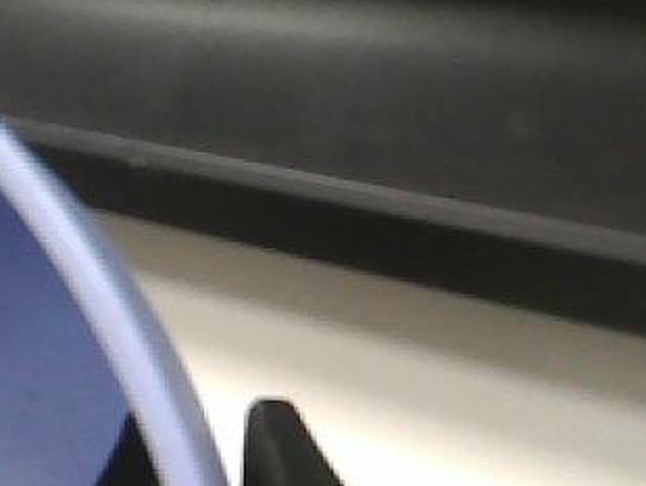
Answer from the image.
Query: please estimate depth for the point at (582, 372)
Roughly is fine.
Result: 35 cm
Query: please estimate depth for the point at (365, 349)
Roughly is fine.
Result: 38 cm
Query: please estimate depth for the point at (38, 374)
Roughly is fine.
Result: 14 cm
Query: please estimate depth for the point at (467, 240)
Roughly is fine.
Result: 31 cm
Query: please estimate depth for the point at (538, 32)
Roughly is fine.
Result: 34 cm
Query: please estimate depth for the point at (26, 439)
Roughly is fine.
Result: 14 cm
